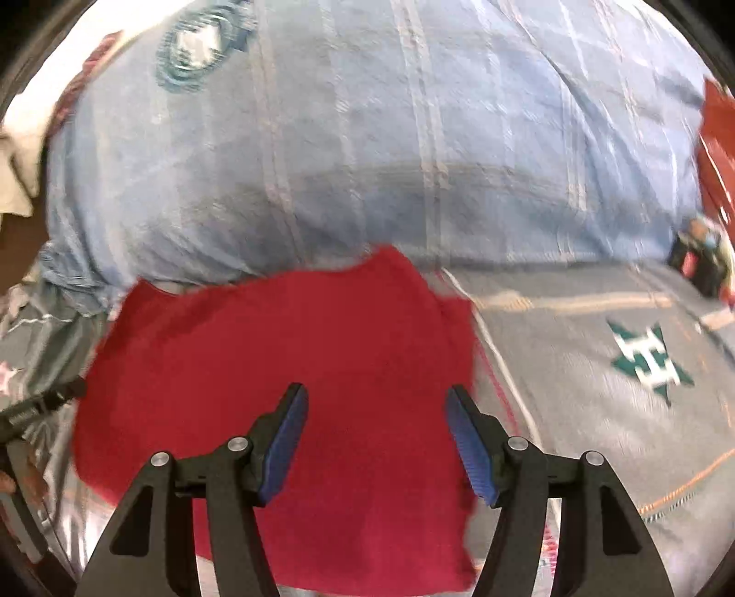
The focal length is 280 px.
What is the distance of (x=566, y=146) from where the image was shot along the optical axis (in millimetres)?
199

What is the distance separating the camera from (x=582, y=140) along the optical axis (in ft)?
0.62

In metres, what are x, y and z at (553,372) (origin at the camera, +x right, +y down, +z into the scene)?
(0.129, 0.043, 0.169)

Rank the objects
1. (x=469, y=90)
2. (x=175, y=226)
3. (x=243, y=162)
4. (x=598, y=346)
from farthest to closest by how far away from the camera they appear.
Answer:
(x=175, y=226) > (x=243, y=162) > (x=469, y=90) > (x=598, y=346)

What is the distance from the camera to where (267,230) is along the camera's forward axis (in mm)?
294

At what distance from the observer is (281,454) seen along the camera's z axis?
7.9 centimetres

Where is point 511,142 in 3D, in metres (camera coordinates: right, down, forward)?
(0.134, -0.166, 0.213)

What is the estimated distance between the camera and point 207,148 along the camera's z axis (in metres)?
0.24

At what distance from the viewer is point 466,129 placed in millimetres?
218

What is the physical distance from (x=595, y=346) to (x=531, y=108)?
23.0 cm

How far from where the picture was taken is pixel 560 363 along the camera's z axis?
0.564 ft

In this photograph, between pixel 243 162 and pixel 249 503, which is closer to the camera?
pixel 249 503

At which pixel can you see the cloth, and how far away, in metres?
(285, 367), 0.188 metres

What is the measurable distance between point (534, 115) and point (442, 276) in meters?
0.20

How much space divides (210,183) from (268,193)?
0.08 m

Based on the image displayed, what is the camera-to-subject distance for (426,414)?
152 mm

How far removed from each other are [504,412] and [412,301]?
10.6 cm

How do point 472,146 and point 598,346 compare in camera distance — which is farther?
point 472,146
